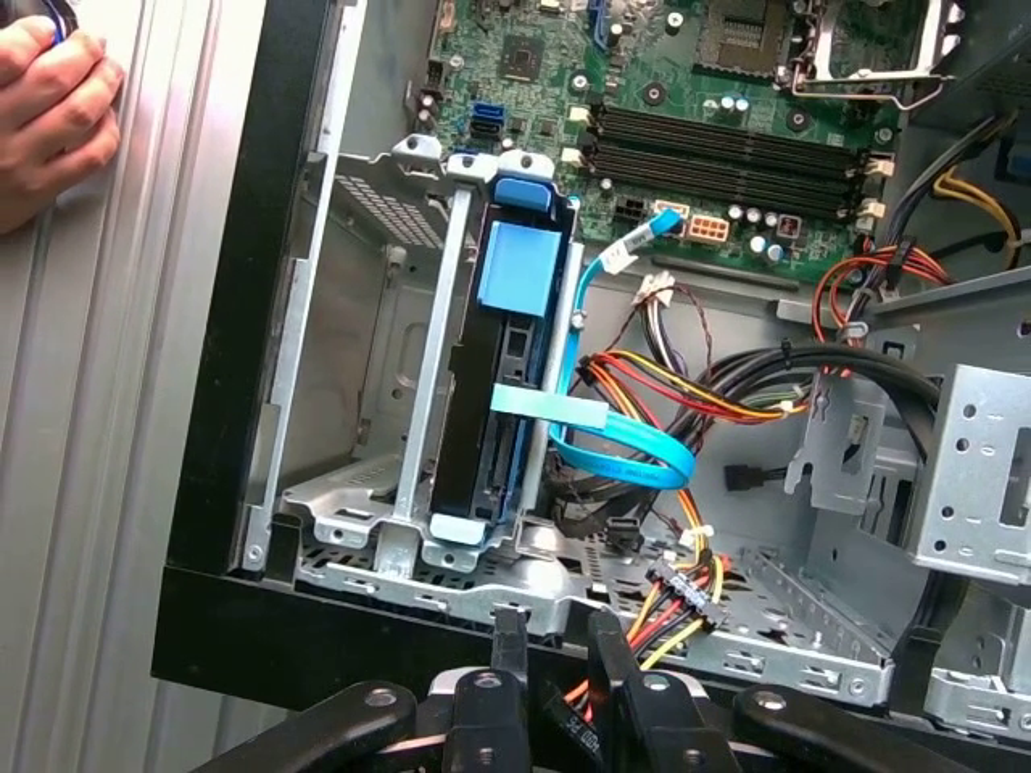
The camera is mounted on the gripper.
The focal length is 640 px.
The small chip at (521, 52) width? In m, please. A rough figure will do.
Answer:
The breadth of the small chip at (521, 52) is about 0.02 meters.
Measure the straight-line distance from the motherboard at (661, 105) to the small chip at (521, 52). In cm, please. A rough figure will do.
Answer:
The actual distance between the motherboard at (661, 105) and the small chip at (521, 52) is close to 8 centimeters.
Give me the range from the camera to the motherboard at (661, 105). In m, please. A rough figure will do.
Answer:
The depth of the motherboard at (661, 105) is 0.33 meters.
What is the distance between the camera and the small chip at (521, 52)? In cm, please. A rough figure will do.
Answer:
Looking through the camera, the small chip at (521, 52) is about 33 centimeters away.
